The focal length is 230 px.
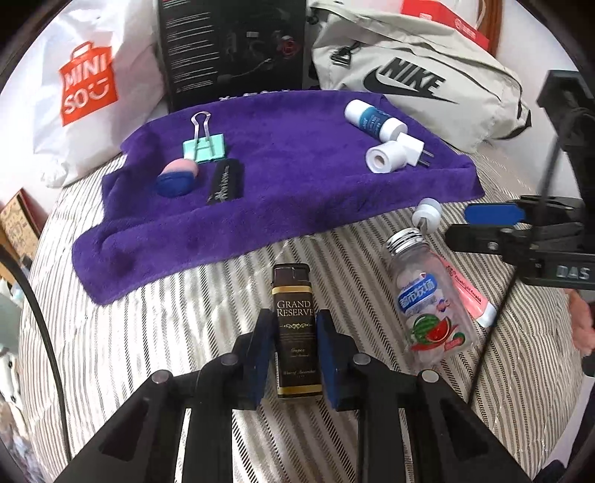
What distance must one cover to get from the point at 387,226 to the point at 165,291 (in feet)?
0.550

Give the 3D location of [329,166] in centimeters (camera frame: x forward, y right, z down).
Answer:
(19.8, 3.3, -8.5)

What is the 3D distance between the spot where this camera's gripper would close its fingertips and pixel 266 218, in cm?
6.1

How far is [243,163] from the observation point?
197 mm

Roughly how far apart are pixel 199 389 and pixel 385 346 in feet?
0.336

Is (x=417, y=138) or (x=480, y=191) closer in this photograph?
(x=480, y=191)

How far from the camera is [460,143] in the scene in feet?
0.837

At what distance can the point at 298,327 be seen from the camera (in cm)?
11.5

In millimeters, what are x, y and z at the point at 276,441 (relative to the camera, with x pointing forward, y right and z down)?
(90, -9, 95)

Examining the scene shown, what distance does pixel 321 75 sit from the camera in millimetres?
285

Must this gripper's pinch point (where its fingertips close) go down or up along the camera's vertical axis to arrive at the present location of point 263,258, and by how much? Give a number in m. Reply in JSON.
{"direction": "up", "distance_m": 0.034}

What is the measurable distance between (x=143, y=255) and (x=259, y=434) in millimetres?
125

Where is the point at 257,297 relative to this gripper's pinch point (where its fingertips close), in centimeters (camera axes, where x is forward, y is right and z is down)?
(0.4, -2.1, -1.1)

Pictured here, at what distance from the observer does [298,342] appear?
0.363 feet

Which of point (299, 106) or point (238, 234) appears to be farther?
point (299, 106)

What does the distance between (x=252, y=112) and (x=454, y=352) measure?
311mm

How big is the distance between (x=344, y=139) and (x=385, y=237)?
139 mm

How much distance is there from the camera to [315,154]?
0.209 metres

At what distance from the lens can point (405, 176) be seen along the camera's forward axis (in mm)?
146

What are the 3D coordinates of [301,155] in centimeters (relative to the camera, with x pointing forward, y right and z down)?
(20.7, 0.7, -10.0)

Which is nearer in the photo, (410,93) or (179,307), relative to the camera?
(179,307)

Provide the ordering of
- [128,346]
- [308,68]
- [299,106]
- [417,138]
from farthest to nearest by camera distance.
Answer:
1. [308,68]
2. [299,106]
3. [417,138]
4. [128,346]

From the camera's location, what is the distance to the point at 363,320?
5.03 inches

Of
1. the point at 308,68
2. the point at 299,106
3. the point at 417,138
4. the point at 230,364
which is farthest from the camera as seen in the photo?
the point at 308,68

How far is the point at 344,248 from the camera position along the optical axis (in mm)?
155

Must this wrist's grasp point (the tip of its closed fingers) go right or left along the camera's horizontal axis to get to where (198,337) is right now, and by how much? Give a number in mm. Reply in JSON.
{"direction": "left", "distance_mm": 56}

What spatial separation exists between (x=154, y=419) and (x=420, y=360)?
135 mm
